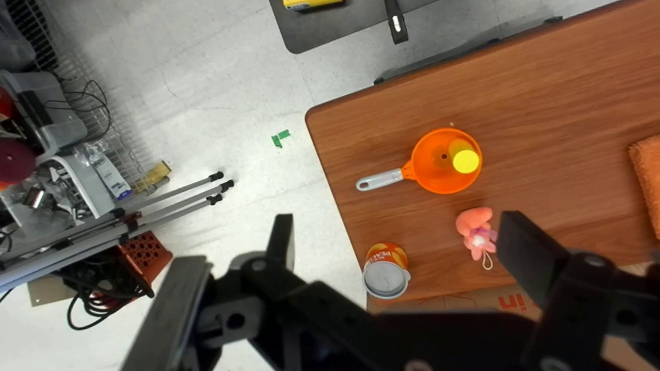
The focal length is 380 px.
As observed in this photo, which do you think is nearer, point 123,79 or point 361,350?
point 361,350

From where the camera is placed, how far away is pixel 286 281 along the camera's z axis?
0.349 ft

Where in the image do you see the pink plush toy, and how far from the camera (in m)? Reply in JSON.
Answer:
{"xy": [472, 226], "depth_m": 0.538}

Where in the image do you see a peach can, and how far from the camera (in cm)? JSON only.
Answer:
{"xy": [387, 276], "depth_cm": 56.2}

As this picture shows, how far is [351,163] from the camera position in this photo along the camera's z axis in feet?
1.847

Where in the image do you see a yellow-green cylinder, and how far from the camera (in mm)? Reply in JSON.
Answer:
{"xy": [465, 161], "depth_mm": 452}

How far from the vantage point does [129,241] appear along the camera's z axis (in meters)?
1.513

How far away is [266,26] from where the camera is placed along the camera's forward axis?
1218 millimetres

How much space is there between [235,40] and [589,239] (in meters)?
1.140

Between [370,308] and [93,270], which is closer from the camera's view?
[370,308]

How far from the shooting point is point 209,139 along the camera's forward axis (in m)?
1.433

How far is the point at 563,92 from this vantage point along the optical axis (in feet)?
1.547

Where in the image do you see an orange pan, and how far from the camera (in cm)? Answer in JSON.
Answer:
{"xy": [432, 176], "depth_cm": 53.7}

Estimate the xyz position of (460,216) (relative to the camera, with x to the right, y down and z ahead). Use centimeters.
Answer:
(18.7, 4.4, 54.7)

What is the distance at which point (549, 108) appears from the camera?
482mm

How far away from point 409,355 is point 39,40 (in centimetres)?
168.3

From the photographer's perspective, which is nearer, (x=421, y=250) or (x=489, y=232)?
(x=489, y=232)

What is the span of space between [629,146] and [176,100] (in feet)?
4.400

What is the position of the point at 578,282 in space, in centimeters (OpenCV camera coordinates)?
(6.6, 2.5, 10.0)

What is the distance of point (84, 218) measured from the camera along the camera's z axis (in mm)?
1364

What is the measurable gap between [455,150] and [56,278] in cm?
178.1
